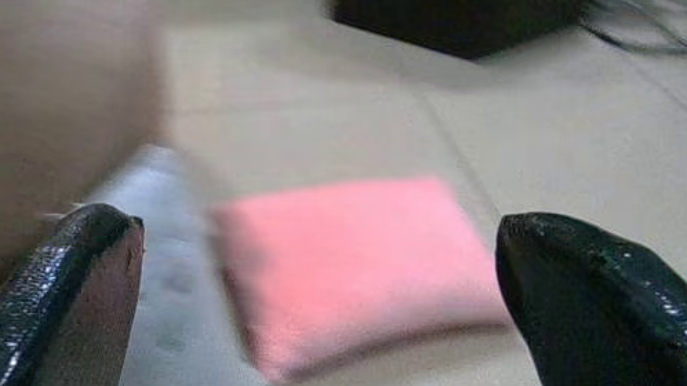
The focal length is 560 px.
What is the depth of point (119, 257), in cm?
9.1
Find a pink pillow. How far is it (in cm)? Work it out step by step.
Pixel: (345, 268)
Opposite edges: (234, 299), (477, 233)
Apparent size = sqrt((477 - 234)**2 + (299 - 233)**2) = 252 px
True size ~ 32.3 cm
Distance = focal length * true size / apparent size = 560 * 32.3 / 252 = 71.8 cm
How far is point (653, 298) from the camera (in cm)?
6.7
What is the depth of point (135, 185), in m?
0.435
